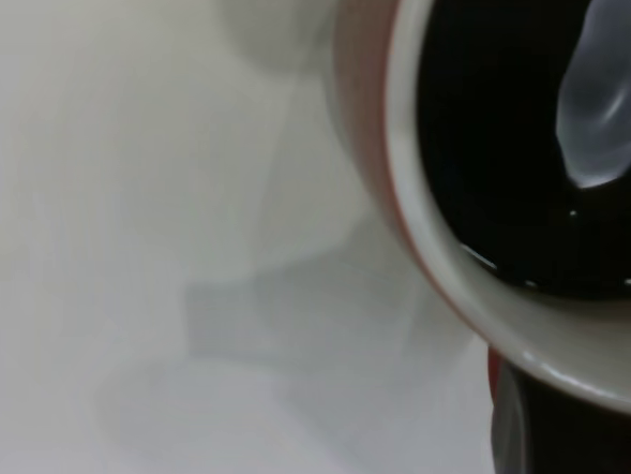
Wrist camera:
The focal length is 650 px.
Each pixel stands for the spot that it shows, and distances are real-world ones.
What distance separates pixel (x=276, y=415) from pixel (x=290, y=181)?

The distance from pixel (x=276, y=415) to pixel (x=290, y=181) is 7.3 centimeters.

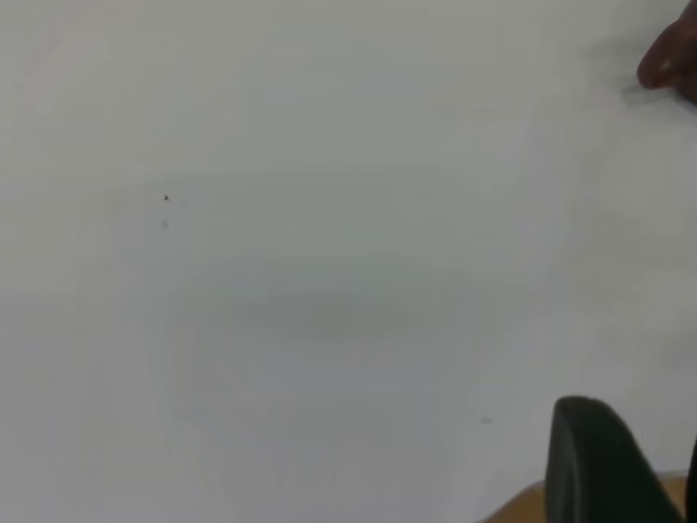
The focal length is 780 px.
What distance separates pixel (x=88, y=481) from pixel (x=618, y=52)?

The distance from pixel (x=88, y=481) to pixel (x=618, y=52) is 47.9 centimeters.

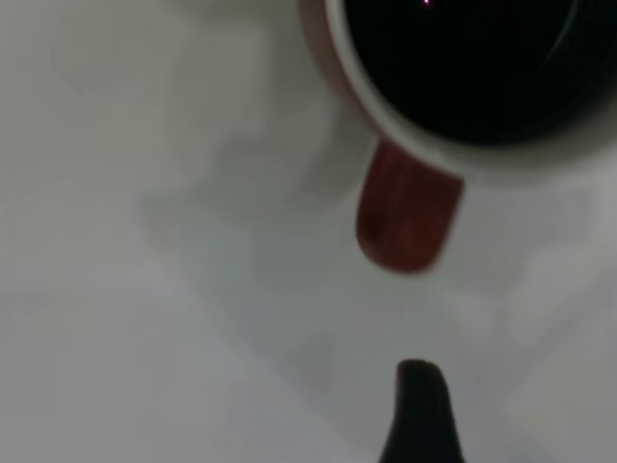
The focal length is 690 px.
What distance separates pixel (x=140, y=280) from pixel (x=546, y=334)?

The distance from pixel (x=140, y=280) to pixel (x=546, y=334) is 15.9 centimeters.

